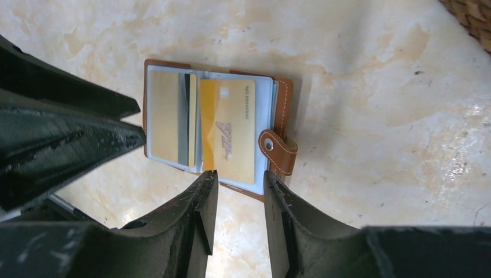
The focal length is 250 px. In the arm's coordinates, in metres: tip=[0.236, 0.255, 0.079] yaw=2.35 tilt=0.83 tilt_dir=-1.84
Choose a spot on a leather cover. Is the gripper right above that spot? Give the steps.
Leather cover: pixel (282, 156)
Going straight down, the gripper lands at: (268, 159)
Offset right in the image ≈ 0.012 m
Offset up in the image ≈ 0.005 m
Image right, in the arm's axes = (cos(yaw), sin(yaw)) = (cos(2.35), sin(2.35)) = (-0.703, 0.711)
Image up, in the arm's axes = (-sin(yaw), cos(yaw)) = (-0.711, -0.703)
Move = offset right × image right + offset up × image up = 0.012 × (-0.703, 0.711) + 0.005 × (-0.711, -0.703) = (-0.012, 0.005) m
Goal = tip + move = (0.236, 0.255) + (-0.012, 0.005) = (0.224, 0.260) m
Distance to move = √((-0.012)² + 0.005²) = 0.013 m
Lined up (within 0.02 m)? 0.013 < 0.02, so yes
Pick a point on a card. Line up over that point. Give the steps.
Card: pixel (227, 95)
Going straight down, the gripper lands at: (268, 159)
Offset right in the image ≈ -0.039 m
Offset up in the image ≈ 0.047 m
Image right, in the arm's axes = (cos(yaw), sin(yaw)) = (cos(2.35), sin(2.35)) = (-0.703, 0.711)
Image up, in the arm's axes = (-sin(yaw), cos(yaw)) = (-0.711, -0.703)
Move = offset right × image right + offset up × image up = -0.039 × (-0.703, 0.711) + 0.047 × (-0.711, -0.703) = (-0.006, -0.061) m
Goal = tip + move = (0.236, 0.255) + (-0.006, -0.061) = (0.230, 0.194) m
Distance to move = √((-0.006)² + (-0.061)²) = 0.061 m
Lined up already (within 0.02 m)? 0.061 ≥ 0.02, so no
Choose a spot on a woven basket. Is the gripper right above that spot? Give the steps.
Woven basket: pixel (473, 14)
Going straight down, the gripper lands at: (268, 159)
Offset right in the image ≈ 0.110 m
Offset up in the image ≈ 0.089 m
Image right, in the arm's axes = (cos(yaw), sin(yaw)) = (cos(2.35), sin(2.35)) = (-0.703, 0.711)
Image up, in the arm's axes = (-sin(yaw), cos(yaw)) = (-0.711, -0.703)
Move = offset right × image right + offset up × image up = 0.110 × (-0.703, 0.711) + 0.089 × (-0.711, -0.703) = (-0.141, 0.016) m
Goal = tip + move = (0.236, 0.255) + (-0.141, 0.016) = (0.095, 0.271) m
Distance to move = √((-0.141)² + 0.016²) = 0.142 m
Lined up (within 0.02 m)? 0.142 ≥ 0.02, so no
